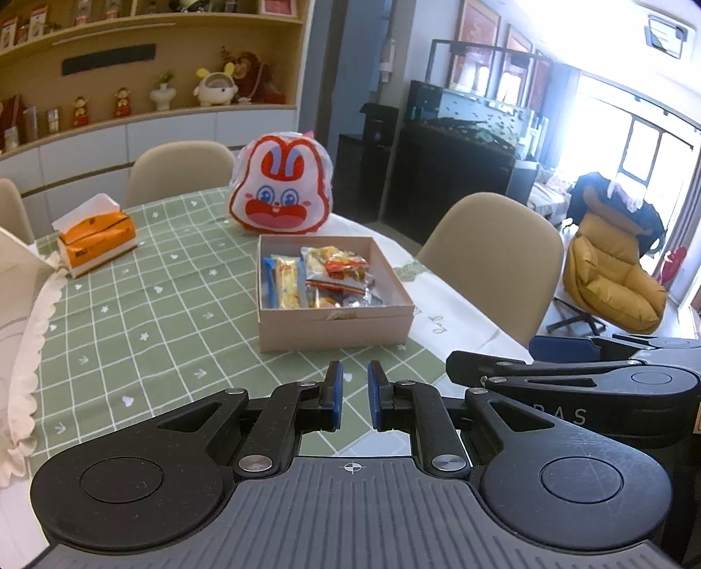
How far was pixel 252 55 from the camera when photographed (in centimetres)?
136.6

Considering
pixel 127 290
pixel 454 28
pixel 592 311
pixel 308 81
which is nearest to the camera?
pixel 127 290

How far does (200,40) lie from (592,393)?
186.6cm

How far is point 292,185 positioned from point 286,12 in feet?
4.29

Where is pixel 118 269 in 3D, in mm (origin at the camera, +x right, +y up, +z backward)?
(-425, 36, -490)

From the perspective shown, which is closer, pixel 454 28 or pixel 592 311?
pixel 592 311

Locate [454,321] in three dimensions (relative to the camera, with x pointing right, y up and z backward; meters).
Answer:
(0.166, -0.052, -0.510)

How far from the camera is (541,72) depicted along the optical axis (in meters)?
2.90

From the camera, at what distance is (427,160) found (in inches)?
89.64

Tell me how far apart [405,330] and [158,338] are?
33.8 centimetres

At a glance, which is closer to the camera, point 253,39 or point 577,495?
point 577,495

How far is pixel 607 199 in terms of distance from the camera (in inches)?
64.09

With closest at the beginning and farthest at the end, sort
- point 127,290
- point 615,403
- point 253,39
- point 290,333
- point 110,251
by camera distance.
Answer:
1. point 615,403
2. point 290,333
3. point 127,290
4. point 110,251
5. point 253,39

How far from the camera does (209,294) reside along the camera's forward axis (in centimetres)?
47.9

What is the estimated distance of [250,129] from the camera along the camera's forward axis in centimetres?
139.3

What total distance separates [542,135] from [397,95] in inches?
44.95

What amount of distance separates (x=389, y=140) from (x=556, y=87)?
302.2cm

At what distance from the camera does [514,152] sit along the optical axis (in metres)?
1.78

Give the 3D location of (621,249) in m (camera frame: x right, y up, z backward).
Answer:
(1.814, 0.268, -1.635)

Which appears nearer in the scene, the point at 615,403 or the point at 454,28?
the point at 615,403

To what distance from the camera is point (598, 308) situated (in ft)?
4.73

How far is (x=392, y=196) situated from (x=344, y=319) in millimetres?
2423

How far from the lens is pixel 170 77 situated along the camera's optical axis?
3.847 feet
